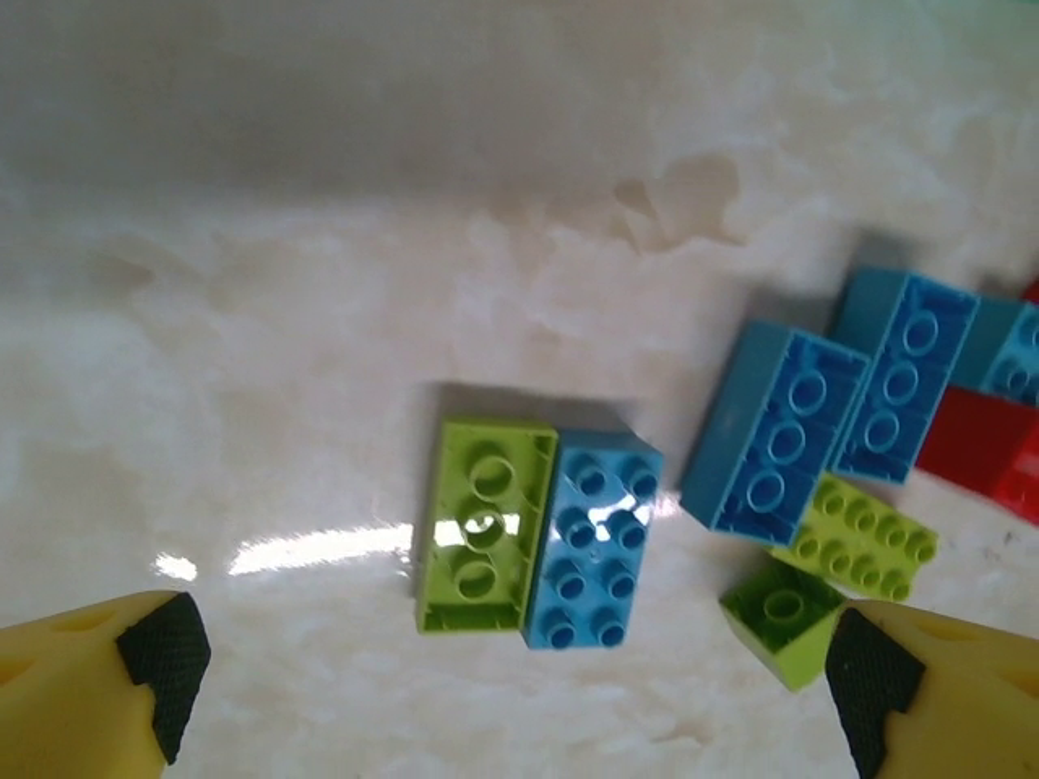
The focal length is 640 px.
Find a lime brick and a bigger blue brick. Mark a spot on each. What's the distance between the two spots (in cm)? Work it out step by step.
Lime brick: at (481, 536), depth ≈ 18.5 cm
Bigger blue brick: at (791, 385), depth ≈ 18.4 cm
Offset in the image plane ≈ 10.0 cm
Depth offset = 18.5 - 18.4 = 0.1 cm
Distance = sqrt(offset in the image plane^2 + depth offset^2) = sqrt(10.0^2 + 0.1^2) = 10.0 cm
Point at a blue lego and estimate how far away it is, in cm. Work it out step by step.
Pixel: (906, 320)
Opposite edges: (843, 474), (921, 276)
Size in pixels = sqrt((921 - 843)^2 + (474 - 276)^2) = 213 px
True size ≈ 6.4 cm
Depth = focal length * true size / size in pixels = 640 * 6.4 / 213 = 19.2 cm
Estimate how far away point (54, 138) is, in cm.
14.1
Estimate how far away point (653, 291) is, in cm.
19.0
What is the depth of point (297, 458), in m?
0.174
